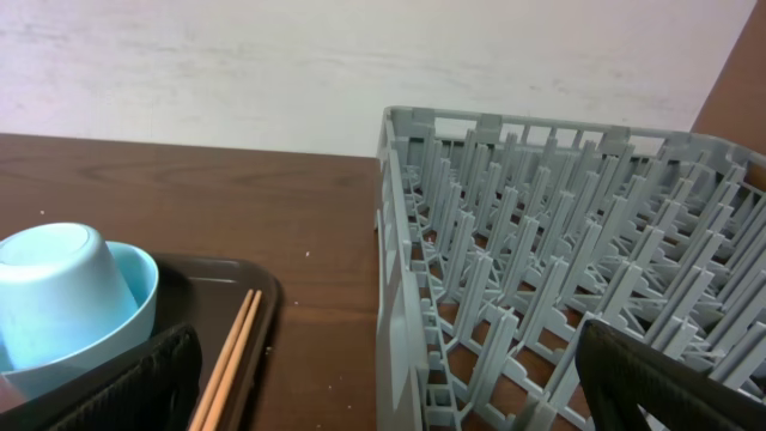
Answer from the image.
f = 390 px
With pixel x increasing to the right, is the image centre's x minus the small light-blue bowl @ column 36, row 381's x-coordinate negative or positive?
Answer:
positive
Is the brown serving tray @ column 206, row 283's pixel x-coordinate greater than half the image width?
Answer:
no
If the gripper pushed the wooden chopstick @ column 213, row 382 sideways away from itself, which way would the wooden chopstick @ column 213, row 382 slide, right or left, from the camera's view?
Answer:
left
